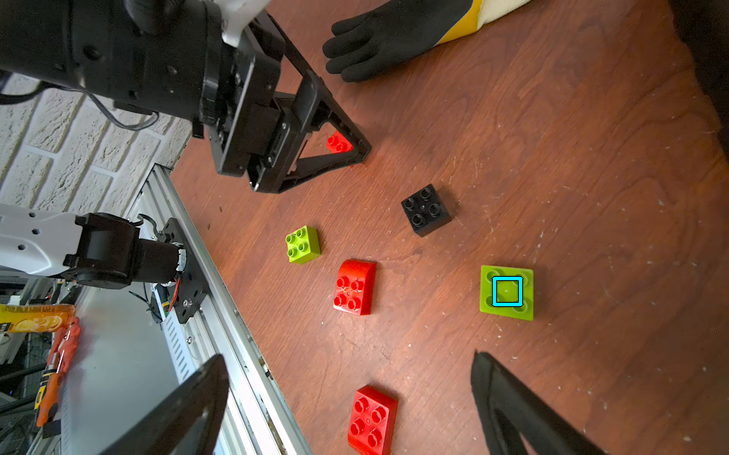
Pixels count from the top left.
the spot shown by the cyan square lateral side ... Right.
